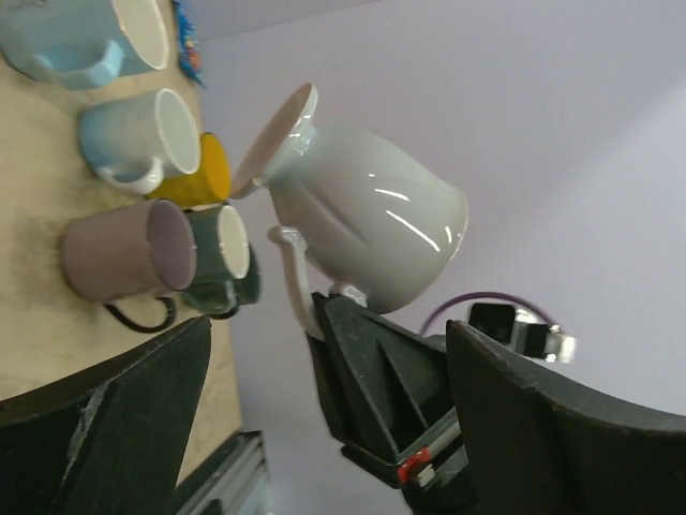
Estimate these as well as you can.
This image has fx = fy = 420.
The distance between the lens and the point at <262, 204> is 75.6 centimetres.
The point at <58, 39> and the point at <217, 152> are 23.0 centimetres apart.
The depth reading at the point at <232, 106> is 77.6 centimetres.
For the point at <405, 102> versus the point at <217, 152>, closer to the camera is the point at <217, 152>.
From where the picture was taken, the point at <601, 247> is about 67.4 centimetres away.
